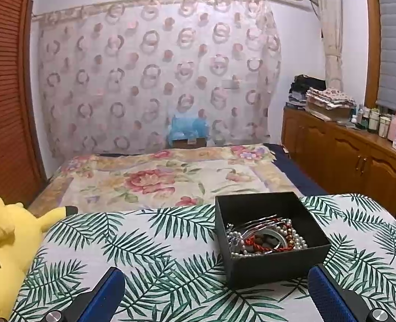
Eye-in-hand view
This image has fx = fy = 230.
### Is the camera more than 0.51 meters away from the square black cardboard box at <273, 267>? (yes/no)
no

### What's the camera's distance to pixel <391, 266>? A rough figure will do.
The distance between the lens and pixel <391, 266> is 0.2 meters.

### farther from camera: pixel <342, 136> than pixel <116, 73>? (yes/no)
no

